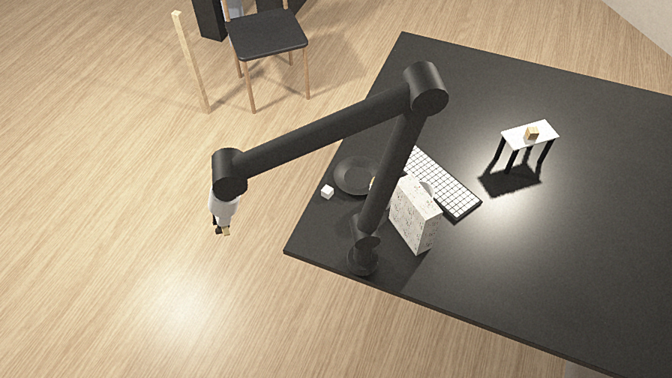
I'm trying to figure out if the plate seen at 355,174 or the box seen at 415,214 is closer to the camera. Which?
The box
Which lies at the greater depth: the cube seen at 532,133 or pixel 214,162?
The cube seen at 532,133
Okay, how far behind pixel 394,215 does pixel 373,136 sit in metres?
0.27 m
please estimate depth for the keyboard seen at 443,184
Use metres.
1.66 m
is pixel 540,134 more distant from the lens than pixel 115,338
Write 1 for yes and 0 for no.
0
